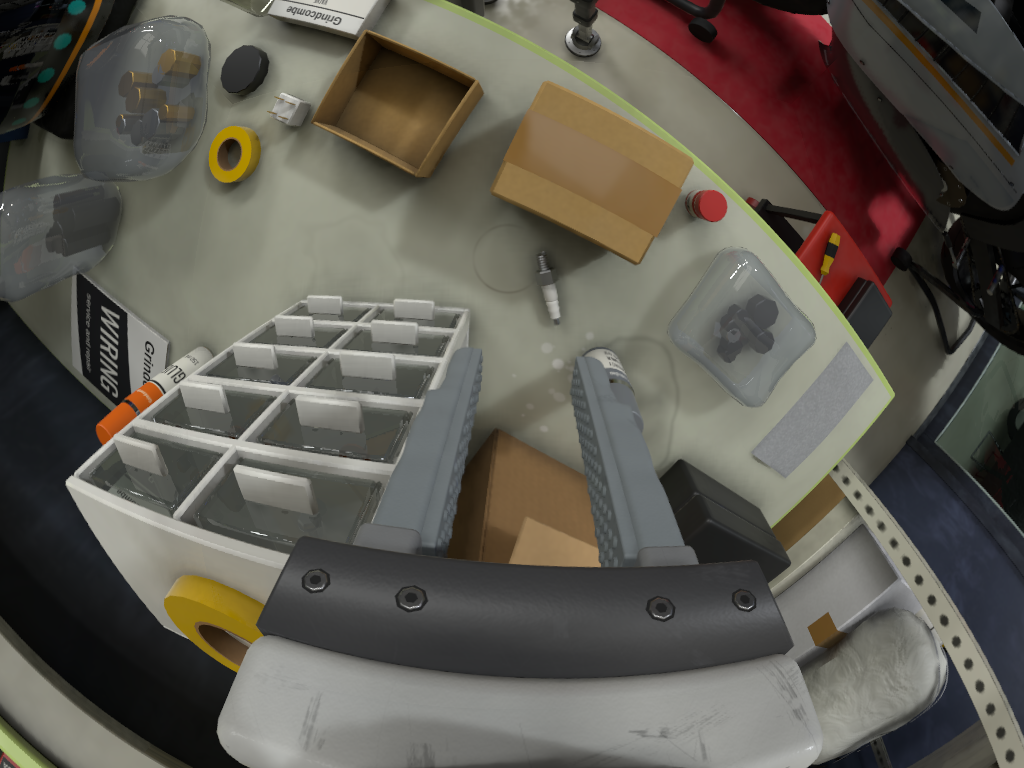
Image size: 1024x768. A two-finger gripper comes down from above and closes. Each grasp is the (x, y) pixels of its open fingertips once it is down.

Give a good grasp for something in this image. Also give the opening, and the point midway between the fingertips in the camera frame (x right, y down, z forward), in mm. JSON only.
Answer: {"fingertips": [[697, 229], [702, 179]], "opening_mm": 50, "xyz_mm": [183, -175, 349]}

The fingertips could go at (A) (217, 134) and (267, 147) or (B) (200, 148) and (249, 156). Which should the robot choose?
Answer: A

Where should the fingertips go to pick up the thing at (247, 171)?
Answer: [[233, 190], [242, 117]]

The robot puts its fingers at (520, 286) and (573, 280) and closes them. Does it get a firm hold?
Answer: Yes

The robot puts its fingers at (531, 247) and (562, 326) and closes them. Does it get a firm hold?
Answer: No

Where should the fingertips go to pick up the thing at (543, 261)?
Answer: [[526, 288], [567, 286]]

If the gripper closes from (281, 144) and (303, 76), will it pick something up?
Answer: Yes

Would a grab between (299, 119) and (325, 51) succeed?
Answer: No

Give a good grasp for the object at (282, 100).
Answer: [[282, 87], [314, 131]]

